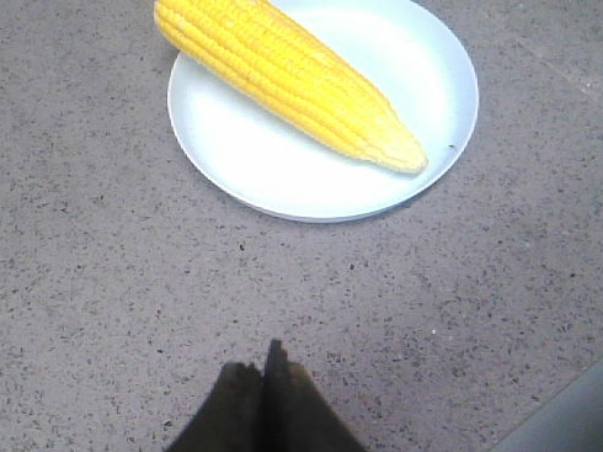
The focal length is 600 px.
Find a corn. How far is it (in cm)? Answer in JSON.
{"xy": [244, 40], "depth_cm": 33.2}
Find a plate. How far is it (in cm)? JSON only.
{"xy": [268, 165], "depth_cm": 35.3}
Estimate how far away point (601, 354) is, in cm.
30.1
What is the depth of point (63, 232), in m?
0.345
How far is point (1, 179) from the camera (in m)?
0.364
